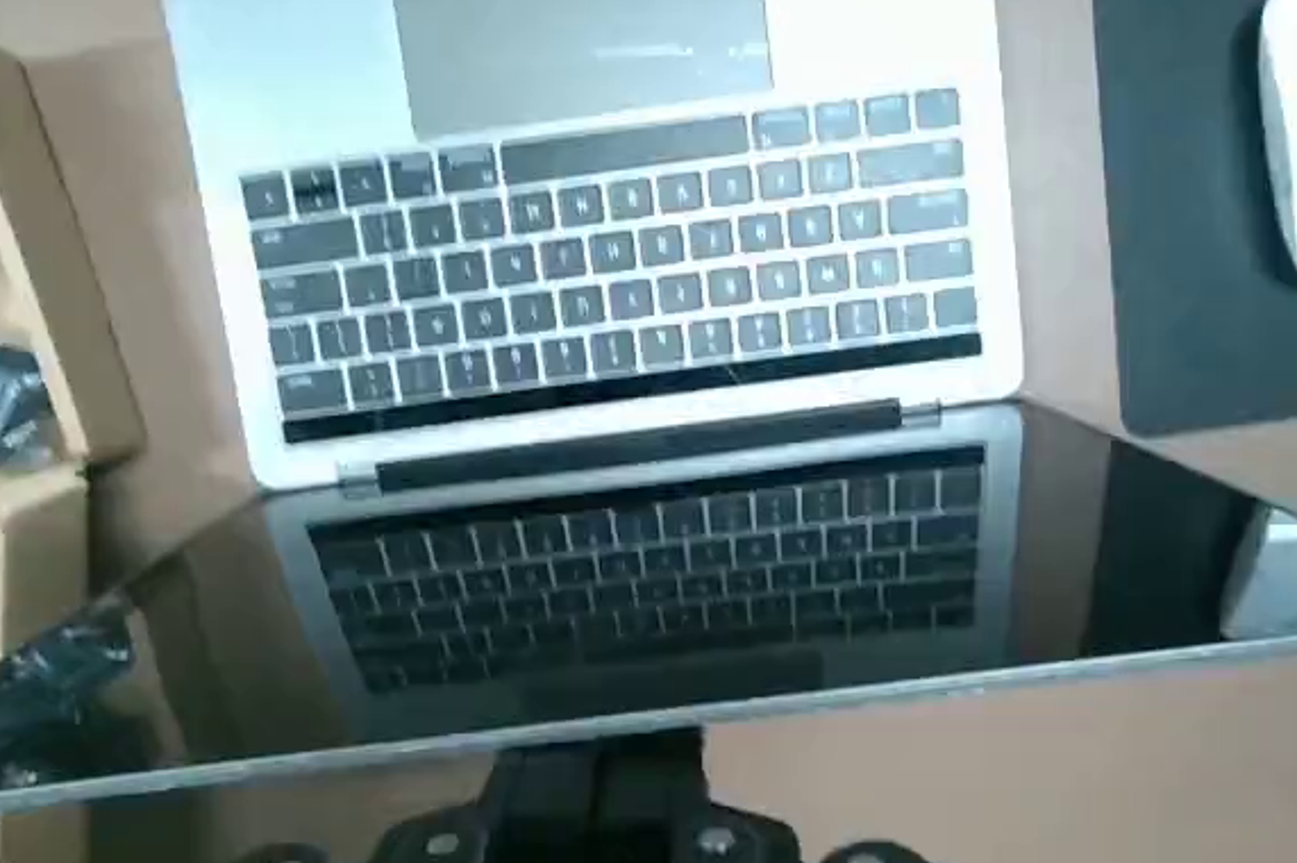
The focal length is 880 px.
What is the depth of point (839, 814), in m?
0.37
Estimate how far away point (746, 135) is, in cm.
33.1
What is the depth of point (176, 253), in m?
0.34
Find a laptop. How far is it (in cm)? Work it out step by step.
Pixel: (557, 182)
Edge pixels: (204, 206), (1004, 143)
Size in pixels = √((1004 - 204)² + (206 - 143)²) = 802 px
Actual size ≈ 30.6 cm
Distance = focal length · actual size / size in pixels = 880 · 30.6 / 802 = 33.6 cm
